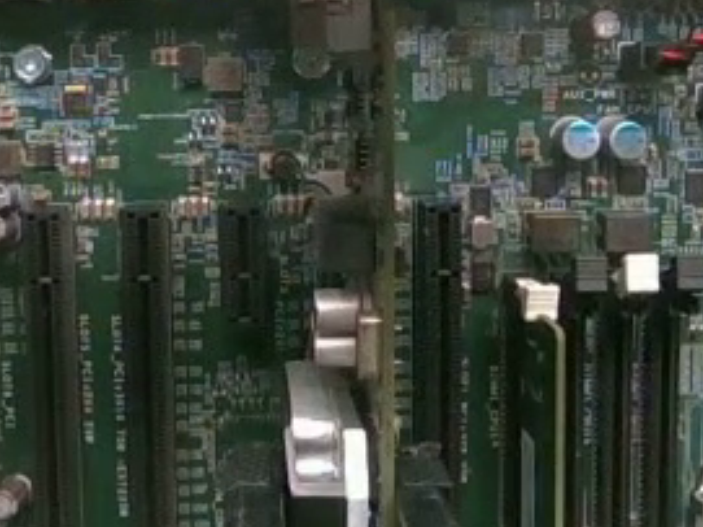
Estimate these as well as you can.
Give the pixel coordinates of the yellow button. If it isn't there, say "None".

None

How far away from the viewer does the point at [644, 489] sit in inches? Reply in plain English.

Depth: 9.2 inches.

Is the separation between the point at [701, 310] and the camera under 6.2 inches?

No.

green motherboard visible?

Yes.

